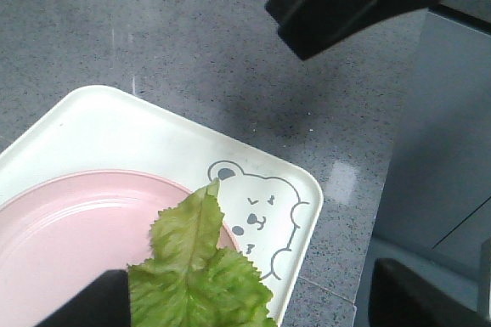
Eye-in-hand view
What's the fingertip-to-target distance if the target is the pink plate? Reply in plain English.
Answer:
25.1 cm away.
